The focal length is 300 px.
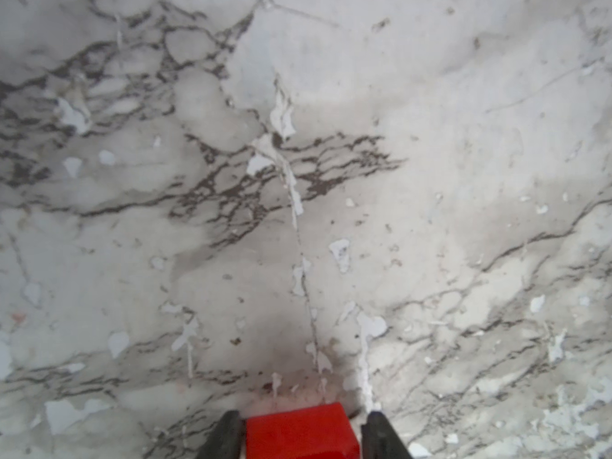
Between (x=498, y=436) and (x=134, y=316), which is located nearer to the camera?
(x=134, y=316)

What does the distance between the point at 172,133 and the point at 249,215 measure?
1.14 inches

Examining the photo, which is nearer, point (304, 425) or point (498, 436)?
point (304, 425)

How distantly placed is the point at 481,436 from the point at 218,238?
0.375ft

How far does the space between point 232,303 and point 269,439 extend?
3.7 centimetres

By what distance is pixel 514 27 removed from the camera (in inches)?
3.91

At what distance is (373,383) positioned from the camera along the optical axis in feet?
0.326

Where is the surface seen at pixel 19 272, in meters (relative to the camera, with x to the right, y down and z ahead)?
(-0.077, 0.011, 0.079)

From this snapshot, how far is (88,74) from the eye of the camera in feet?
0.261

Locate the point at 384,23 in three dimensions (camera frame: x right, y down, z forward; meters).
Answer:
(0.022, -0.055, 0.092)

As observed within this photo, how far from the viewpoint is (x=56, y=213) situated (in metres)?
0.080

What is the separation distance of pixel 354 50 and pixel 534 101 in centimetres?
6.1

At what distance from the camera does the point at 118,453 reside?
86 millimetres

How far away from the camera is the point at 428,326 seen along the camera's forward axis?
0.333ft

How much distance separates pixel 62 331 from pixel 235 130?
0.071 metres

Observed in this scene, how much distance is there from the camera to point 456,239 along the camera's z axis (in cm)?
10.1

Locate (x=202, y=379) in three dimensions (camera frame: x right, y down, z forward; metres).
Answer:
(-0.031, 0.043, 0.089)

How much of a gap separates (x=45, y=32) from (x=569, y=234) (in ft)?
0.545

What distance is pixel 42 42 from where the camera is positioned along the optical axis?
0.254ft

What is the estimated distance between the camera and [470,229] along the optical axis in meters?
0.102
